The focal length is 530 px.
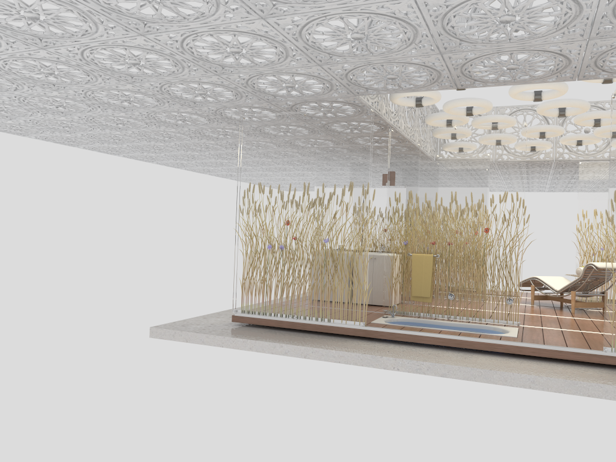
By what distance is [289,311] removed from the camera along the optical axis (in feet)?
22.0

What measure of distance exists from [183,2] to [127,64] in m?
1.82

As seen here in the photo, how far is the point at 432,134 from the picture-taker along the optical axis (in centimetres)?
729

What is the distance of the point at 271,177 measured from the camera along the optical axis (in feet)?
22.4

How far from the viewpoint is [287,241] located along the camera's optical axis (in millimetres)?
6732

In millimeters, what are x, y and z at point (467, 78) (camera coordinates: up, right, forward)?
(1622, 1699, 5674)

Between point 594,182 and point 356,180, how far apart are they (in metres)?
5.84

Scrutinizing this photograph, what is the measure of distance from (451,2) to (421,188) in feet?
12.1

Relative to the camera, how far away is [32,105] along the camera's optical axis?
774 centimetres

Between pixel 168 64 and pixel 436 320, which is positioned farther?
pixel 436 320

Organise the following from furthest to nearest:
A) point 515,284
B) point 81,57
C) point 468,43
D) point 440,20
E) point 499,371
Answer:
point 515,284 → point 81,57 → point 499,371 → point 468,43 → point 440,20

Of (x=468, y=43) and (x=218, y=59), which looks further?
(x=218, y=59)

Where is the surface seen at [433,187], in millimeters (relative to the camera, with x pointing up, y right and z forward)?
(595, 1711, 7278)

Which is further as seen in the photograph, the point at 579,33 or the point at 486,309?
the point at 486,309

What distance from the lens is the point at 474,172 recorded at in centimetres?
707

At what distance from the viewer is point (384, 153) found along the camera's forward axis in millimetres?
8832

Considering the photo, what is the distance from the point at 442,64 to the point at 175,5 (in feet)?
8.58

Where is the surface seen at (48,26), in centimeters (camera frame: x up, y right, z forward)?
(177, -225, 462)

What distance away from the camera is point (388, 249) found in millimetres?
7501

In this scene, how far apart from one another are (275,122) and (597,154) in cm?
763

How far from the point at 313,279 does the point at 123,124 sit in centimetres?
457

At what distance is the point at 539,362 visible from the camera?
5530mm

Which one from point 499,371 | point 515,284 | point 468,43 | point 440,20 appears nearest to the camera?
point 440,20
